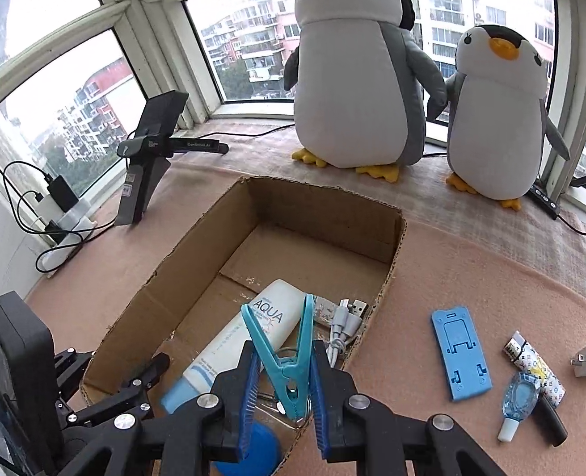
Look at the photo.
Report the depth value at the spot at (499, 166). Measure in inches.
Estimated at 9.3 in.
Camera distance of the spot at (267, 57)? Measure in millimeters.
The camera is 451 mm from the spot at (267, 57).
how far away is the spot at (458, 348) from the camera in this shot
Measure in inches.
6.9 in, roughly.
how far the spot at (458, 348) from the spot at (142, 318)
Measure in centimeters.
Around 26.4 cm, point to point.
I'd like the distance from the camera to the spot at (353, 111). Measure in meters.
Somewhere near 0.289 m.
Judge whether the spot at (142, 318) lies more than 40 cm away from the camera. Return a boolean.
False
